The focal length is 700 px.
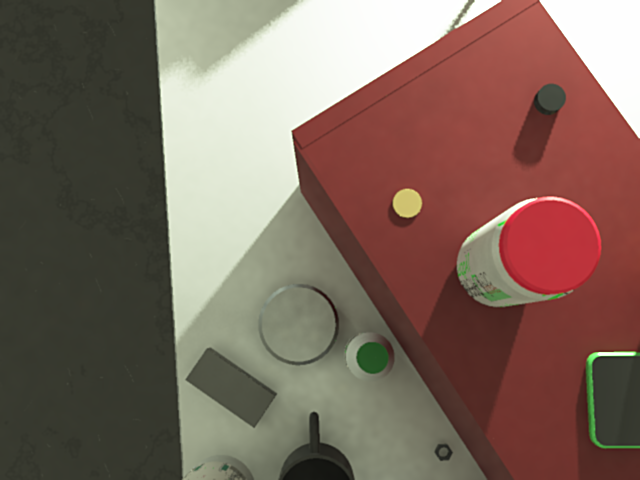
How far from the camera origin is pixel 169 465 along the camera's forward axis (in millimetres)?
1410

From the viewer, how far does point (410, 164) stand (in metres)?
0.579

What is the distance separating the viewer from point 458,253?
1.868 feet

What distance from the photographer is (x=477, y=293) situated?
1.747 feet

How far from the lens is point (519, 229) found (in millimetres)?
428

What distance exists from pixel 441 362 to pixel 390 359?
13.3cm

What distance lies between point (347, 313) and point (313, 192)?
0.548ft

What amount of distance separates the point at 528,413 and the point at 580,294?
0.104 metres

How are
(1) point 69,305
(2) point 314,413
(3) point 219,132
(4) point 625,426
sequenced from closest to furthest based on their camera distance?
(4) point 625,426 → (2) point 314,413 → (3) point 219,132 → (1) point 69,305

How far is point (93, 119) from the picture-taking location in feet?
4.939

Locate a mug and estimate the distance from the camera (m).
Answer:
[316, 465], 0.746 m

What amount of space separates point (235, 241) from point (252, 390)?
16.4 cm

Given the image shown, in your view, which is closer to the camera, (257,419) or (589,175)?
(589,175)

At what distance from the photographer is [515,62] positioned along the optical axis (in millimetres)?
591

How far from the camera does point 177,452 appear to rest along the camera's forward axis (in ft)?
4.637

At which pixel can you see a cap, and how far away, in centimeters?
(549,99), 57.4 centimeters

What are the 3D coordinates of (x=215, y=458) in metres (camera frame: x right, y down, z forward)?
(-0.108, 0.227, 0.730)

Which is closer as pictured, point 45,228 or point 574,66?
point 574,66

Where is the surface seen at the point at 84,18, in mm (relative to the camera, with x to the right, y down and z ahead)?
(-514, -483, 1536)
